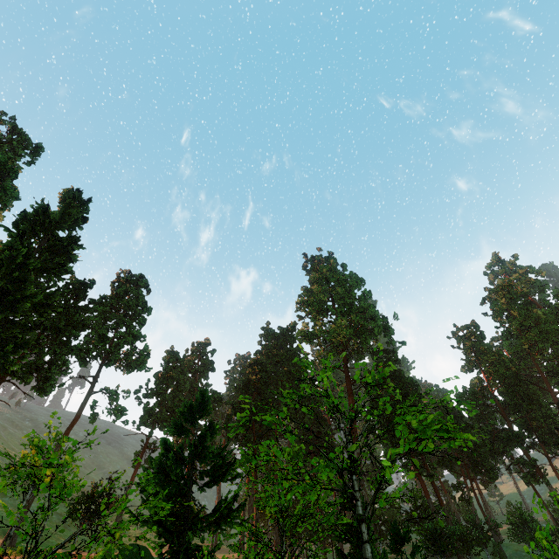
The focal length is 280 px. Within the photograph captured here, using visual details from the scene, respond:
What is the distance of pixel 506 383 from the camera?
5097 cm

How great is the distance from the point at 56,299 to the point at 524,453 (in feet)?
226

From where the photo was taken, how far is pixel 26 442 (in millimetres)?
74625

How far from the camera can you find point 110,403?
34250mm

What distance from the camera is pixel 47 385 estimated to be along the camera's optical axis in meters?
27.2

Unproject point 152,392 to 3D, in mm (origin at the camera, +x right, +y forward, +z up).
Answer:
(-18529, 40750, -16491)

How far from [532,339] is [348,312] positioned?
107 ft

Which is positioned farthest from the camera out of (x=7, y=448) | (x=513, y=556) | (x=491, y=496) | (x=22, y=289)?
(x=491, y=496)

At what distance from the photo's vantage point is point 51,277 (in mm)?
28766

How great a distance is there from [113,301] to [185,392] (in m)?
20.1

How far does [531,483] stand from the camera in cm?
4453

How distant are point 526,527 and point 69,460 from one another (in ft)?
199

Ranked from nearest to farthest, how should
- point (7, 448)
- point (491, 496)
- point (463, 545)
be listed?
1. point (463, 545)
2. point (7, 448)
3. point (491, 496)

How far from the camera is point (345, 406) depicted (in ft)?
45.3

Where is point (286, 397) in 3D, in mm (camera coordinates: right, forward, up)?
(362, 13641, -5776)

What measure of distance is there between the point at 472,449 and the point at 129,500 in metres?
57.8

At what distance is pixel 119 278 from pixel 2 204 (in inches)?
572

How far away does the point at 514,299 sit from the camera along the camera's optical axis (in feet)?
190

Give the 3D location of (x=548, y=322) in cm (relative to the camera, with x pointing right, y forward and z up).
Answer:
(5102, 5309, -821)

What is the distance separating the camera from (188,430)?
1988cm

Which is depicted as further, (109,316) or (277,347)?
(277,347)

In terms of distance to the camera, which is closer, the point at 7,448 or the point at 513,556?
the point at 513,556
